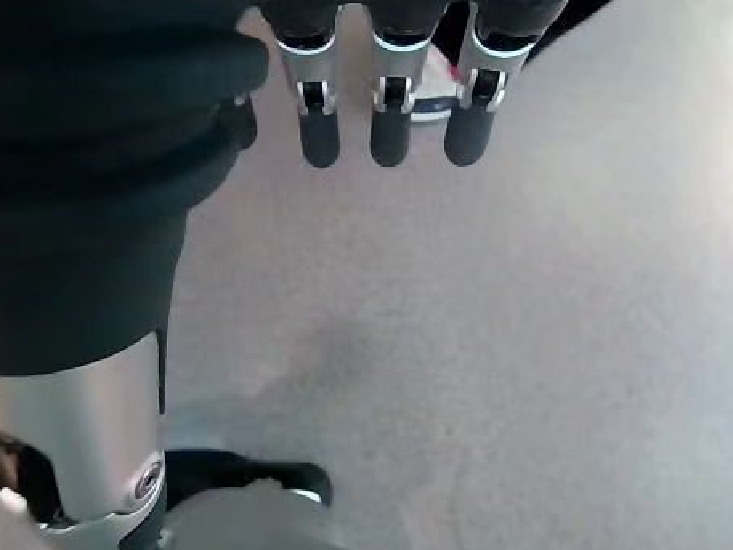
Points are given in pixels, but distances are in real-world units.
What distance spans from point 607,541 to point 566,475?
0.075 meters

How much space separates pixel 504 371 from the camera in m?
0.593

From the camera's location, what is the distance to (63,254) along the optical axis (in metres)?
0.066

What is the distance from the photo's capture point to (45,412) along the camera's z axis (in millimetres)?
83

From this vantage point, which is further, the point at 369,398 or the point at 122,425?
the point at 369,398

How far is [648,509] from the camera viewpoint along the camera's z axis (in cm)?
57.5

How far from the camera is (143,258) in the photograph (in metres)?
0.073

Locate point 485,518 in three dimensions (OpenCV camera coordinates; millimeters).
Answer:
(124, 257, 547)

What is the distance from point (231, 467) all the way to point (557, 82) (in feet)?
2.124

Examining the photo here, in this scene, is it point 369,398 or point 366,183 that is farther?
point 366,183

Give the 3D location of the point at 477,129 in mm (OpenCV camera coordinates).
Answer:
(37, -50, 173)

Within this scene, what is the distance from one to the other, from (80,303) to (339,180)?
0.577 meters

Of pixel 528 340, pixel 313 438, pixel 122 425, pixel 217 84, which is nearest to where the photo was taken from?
pixel 217 84

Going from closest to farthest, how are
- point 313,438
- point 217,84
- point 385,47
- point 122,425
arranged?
point 217,84 < point 122,425 < point 385,47 < point 313,438

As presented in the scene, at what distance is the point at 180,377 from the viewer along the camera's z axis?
543 millimetres

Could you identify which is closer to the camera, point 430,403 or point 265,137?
point 430,403

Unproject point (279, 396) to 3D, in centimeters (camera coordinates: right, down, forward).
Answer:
(-9.5, 13.3, 55.1)

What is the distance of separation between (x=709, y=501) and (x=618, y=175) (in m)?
0.397

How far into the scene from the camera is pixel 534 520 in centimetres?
55.4

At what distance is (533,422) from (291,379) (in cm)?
27.5

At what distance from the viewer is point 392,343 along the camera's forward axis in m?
0.584

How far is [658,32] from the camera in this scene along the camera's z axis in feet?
2.510
